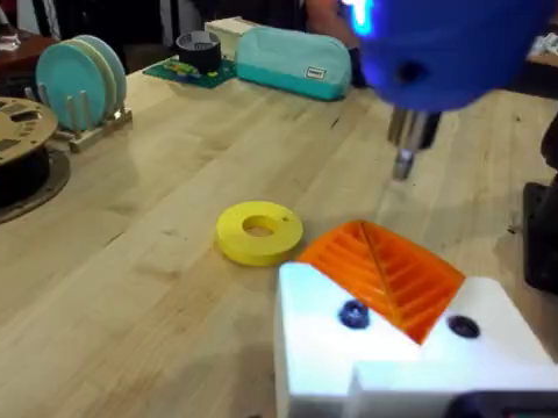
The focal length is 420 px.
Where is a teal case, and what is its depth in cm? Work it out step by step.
Position in the image: (294, 62)
Edges: (236, 53), (350, 72)
Apparent span = sqrt((350 - 236)^2 + (72 - 53)^2) = 116 px
Real span ≈ 22.2 cm
Distance = focal length * real span / apparent span = 420 * 22.2 / 116 = 80.4 cm
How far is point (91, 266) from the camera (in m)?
0.399
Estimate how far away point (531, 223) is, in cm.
45.7
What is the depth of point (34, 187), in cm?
48.3
